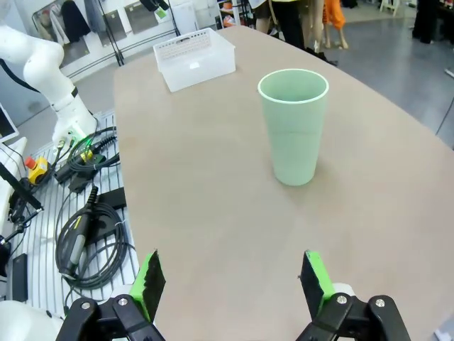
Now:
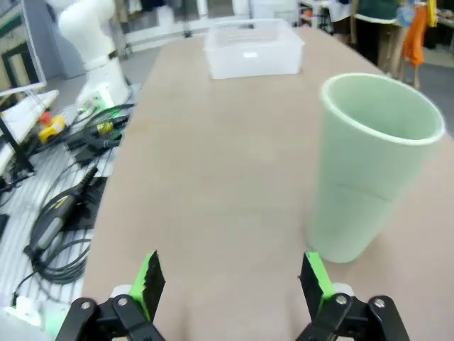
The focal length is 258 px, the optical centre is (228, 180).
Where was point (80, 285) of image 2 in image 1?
[117, 281]
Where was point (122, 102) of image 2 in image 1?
[93, 130]
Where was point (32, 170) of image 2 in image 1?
[40, 206]
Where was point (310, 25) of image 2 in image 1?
[233, 16]
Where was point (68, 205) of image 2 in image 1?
[84, 223]
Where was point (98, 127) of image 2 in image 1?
[82, 156]
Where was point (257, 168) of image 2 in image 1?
[228, 146]
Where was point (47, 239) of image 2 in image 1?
[77, 254]
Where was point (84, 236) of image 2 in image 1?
[106, 243]
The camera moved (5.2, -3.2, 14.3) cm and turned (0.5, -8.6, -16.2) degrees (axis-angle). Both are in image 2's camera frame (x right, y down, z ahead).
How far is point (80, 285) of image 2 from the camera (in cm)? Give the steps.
In image 1: (117, 281)
Lens distortion: too large to triangulate
Estimated depth ≈ 39.0 cm
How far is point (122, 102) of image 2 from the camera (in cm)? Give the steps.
In image 1: (93, 130)
Lens distortion: too large to triangulate
Estimated depth ≈ 78.2 cm
